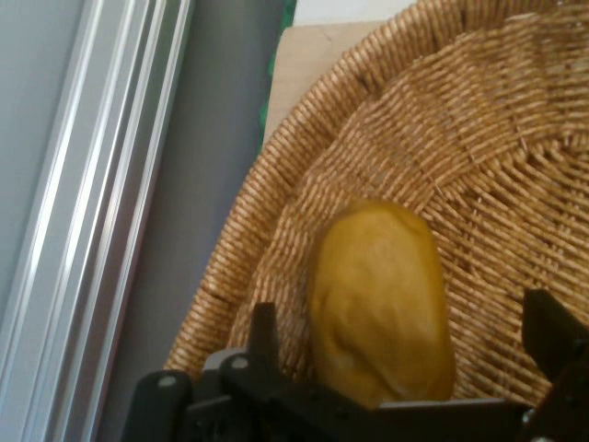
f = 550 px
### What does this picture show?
A robot gripper is positioned near a yellow, oval, fruit-like object in a woven basket, with a ridged metal bar off to the left.

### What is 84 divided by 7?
84 divided by 7 is 12.

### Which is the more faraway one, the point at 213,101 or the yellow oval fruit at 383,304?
point at 213,101

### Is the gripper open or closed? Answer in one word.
Open

